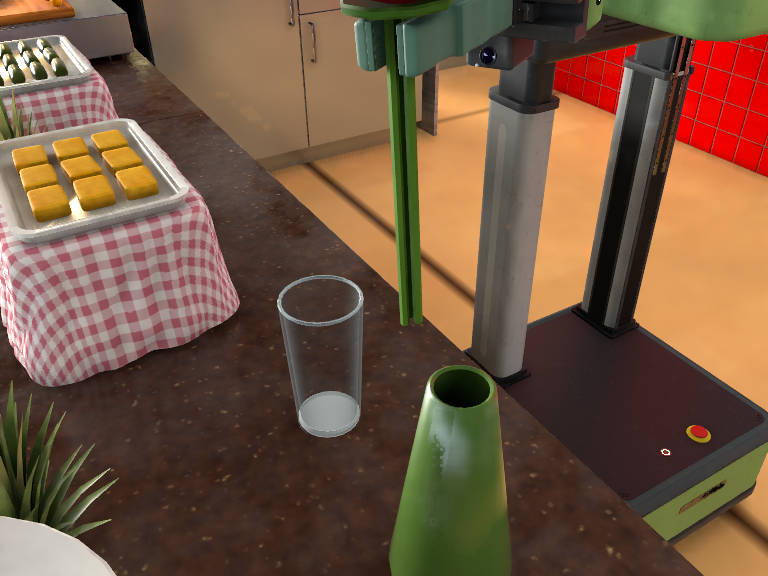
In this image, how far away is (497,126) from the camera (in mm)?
1307

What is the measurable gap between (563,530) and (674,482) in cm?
88.8

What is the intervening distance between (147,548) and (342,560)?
0.532 ft

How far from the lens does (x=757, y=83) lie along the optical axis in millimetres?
2968

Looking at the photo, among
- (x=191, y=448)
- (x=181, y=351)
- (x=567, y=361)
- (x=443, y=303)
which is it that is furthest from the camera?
(x=443, y=303)

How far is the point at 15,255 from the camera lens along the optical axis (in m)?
0.684

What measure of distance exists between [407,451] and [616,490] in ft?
2.727

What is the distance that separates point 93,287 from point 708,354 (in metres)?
1.867

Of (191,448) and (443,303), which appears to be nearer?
(191,448)

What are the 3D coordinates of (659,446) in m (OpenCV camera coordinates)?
(0.561, 0.323, 1.434)

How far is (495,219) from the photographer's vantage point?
55.14 inches

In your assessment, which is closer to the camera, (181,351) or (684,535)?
(181,351)

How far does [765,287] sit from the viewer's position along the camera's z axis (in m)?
2.371

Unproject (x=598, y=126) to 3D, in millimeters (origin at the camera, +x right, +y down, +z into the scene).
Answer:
(1086, -817, 3565)

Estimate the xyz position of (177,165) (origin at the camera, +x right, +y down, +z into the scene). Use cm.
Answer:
(-35.3, -20.9, 120.5)

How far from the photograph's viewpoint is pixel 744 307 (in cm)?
227.9

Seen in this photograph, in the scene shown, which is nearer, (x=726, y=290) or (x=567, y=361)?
(x=567, y=361)

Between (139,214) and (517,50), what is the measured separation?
456 millimetres

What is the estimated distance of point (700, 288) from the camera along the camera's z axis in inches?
93.32

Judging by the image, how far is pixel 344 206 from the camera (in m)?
2.886

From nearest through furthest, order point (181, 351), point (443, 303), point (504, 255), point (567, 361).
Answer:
point (181, 351) → point (504, 255) → point (567, 361) → point (443, 303)

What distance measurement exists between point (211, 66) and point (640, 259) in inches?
72.97

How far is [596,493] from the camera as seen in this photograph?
622 millimetres
